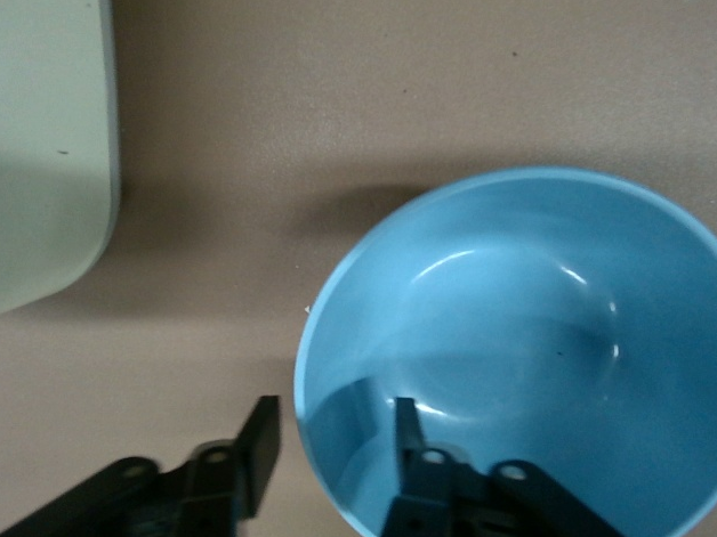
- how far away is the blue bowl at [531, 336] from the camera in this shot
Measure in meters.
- Somewhere near 0.172 meters.
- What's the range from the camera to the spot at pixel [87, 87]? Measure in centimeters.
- 13.0 centimeters, roughly.
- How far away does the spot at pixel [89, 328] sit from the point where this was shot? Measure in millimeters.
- 186 millimeters, roughly.
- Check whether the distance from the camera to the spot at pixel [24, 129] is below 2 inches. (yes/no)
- no
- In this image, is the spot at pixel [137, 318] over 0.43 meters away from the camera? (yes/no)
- no
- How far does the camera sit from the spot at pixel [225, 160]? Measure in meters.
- It's roughly 0.169 meters from the lens.
